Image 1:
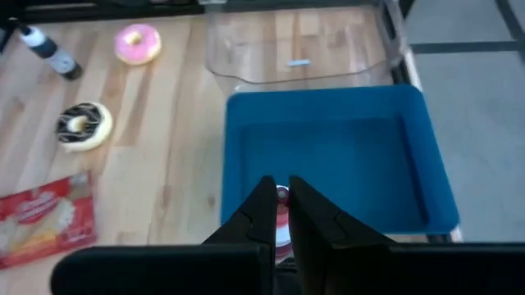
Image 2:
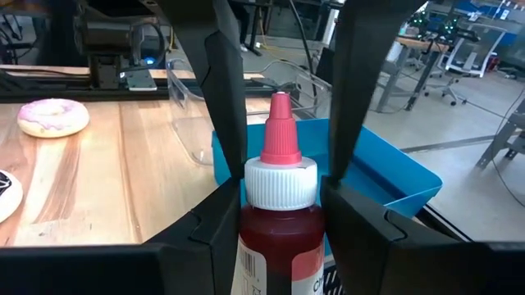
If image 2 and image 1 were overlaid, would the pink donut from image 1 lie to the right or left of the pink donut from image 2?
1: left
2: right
2: right
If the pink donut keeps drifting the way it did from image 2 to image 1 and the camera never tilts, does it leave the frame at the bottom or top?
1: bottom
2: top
2: top
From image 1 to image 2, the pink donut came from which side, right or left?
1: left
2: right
2: right
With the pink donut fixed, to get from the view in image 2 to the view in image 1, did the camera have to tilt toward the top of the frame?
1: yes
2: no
2: no
